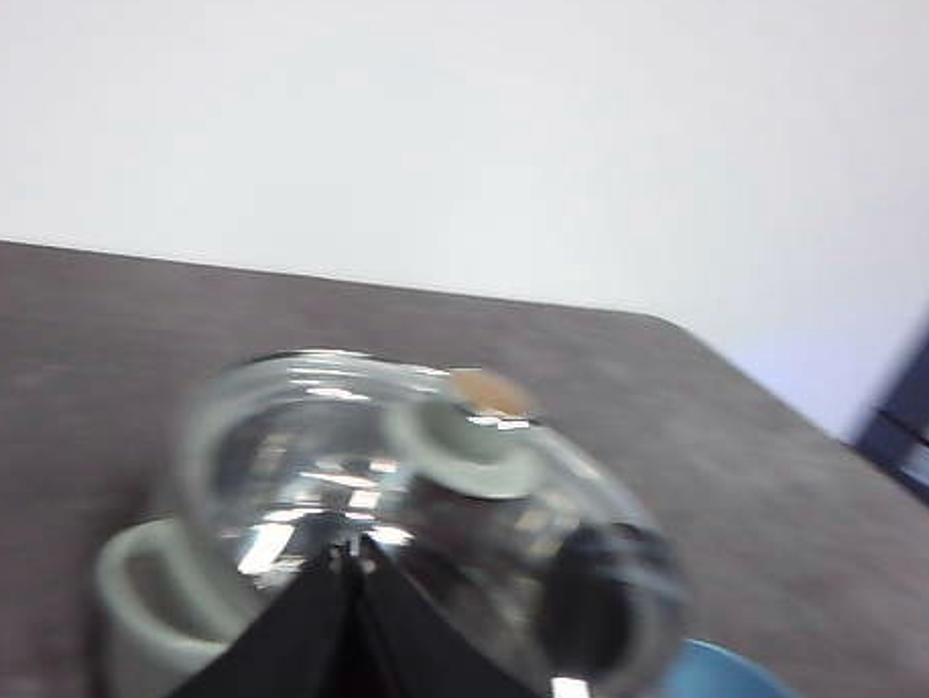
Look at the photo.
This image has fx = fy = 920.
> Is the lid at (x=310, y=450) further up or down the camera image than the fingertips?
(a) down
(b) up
b
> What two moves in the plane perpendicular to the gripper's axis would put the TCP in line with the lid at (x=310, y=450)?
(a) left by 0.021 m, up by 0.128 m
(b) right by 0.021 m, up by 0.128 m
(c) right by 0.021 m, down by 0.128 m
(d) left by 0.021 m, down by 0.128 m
d
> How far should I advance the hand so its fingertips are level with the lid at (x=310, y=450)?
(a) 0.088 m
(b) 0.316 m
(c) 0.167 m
b
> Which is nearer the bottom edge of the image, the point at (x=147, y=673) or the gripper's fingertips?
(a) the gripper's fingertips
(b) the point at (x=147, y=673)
b
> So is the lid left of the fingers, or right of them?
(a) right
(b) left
b
